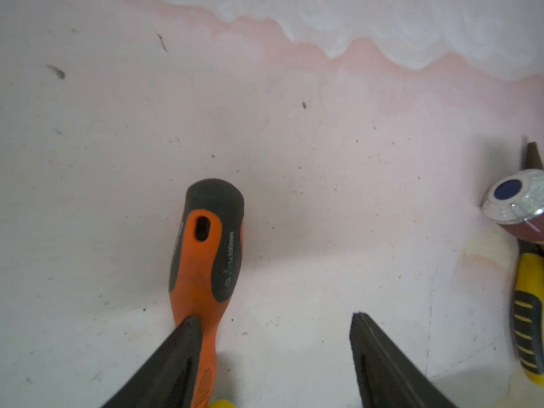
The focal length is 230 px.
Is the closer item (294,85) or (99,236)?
(99,236)

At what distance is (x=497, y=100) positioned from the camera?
161 mm

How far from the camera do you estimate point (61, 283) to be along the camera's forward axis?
4.08 inches

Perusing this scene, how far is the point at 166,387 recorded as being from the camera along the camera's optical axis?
7.1cm

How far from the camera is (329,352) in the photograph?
13.4 centimetres

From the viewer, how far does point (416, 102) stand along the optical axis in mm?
146

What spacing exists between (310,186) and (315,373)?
0.100 m

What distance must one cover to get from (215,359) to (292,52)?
15.4 centimetres

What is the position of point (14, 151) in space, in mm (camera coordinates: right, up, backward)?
(-110, 21, -99)

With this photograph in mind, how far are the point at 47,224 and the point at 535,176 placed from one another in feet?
0.844

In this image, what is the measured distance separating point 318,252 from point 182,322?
0.076 metres

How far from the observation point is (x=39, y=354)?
0.102 m

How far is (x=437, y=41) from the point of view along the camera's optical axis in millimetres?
149

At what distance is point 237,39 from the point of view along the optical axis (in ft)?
0.394

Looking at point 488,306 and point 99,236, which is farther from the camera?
point 488,306

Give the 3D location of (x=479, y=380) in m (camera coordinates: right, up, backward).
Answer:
(0.146, -0.116, -0.161)

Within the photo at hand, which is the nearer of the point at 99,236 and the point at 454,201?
the point at 99,236

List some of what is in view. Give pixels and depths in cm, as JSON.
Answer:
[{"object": "orange-and-black screwdriver", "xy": [206, 254], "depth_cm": 8.8}, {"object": "maroon nozzle", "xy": [536, 208], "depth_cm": 12.9}]
